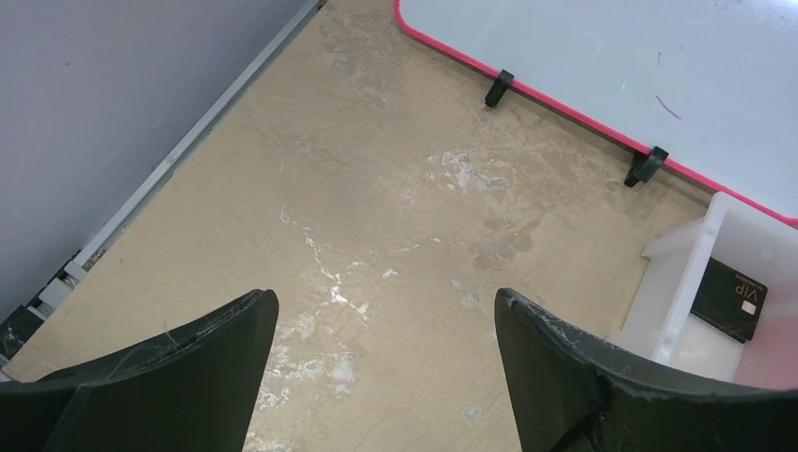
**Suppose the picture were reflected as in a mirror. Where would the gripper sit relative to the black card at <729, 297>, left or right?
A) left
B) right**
B

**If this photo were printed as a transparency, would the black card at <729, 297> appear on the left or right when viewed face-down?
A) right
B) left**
B

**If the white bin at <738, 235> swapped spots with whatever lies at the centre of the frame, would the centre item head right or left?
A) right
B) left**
A

